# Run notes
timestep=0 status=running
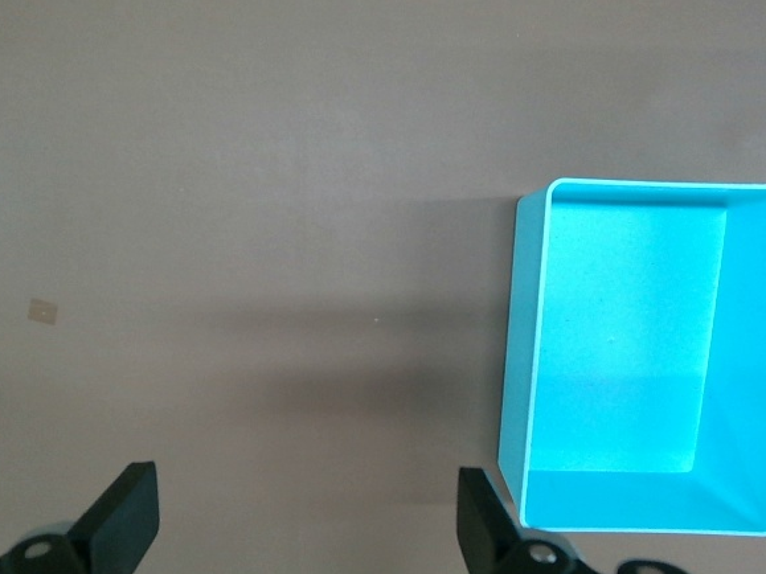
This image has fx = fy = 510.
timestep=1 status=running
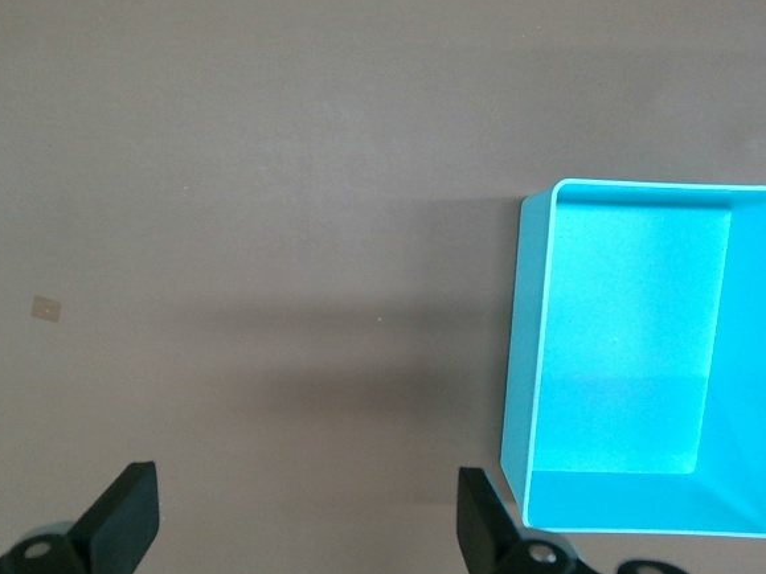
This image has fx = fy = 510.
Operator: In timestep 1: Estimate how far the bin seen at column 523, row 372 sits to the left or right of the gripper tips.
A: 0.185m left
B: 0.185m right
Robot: B
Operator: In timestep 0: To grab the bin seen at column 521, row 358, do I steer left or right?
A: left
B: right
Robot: B
